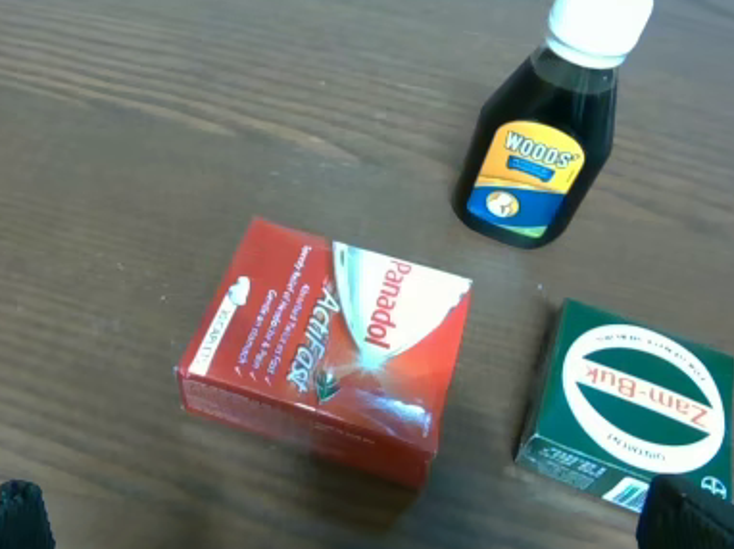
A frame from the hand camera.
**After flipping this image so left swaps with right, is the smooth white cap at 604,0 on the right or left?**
Left.

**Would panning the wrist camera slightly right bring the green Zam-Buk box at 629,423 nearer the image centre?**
Yes.

